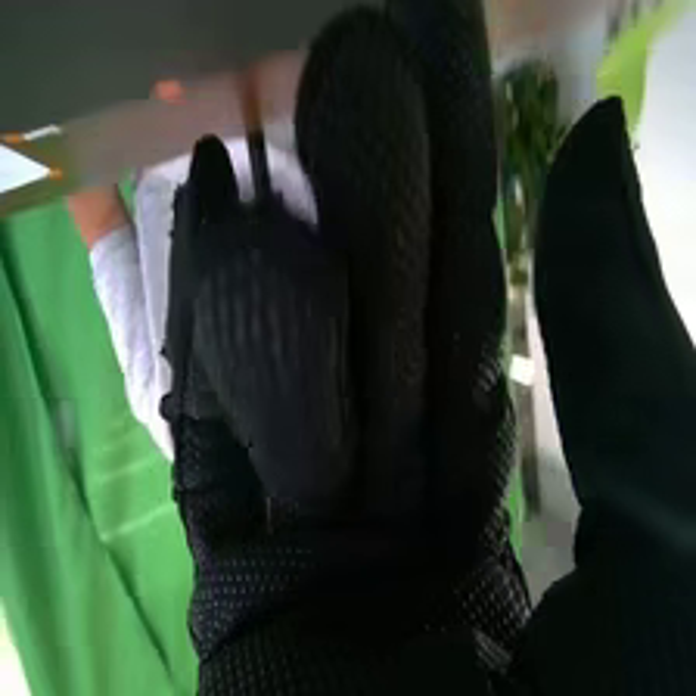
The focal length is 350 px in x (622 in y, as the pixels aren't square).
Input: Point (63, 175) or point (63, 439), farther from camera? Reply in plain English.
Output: Comparing how far point (63, 175) and point (63, 439) are from the camera, the farther is point (63, 439).
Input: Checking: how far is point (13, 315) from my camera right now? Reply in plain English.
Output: Looking through the camera, point (13, 315) is about 108.8 centimetres away.
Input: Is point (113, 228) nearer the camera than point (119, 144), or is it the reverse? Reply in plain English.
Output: Of point (113, 228) and point (119, 144), the lower depth value goes to point (119, 144).
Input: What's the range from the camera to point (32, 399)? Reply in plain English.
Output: Looking through the camera, point (32, 399) is about 110.7 centimetres away.
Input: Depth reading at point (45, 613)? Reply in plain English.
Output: The camera is separated from point (45, 613) by 115.1 centimetres.
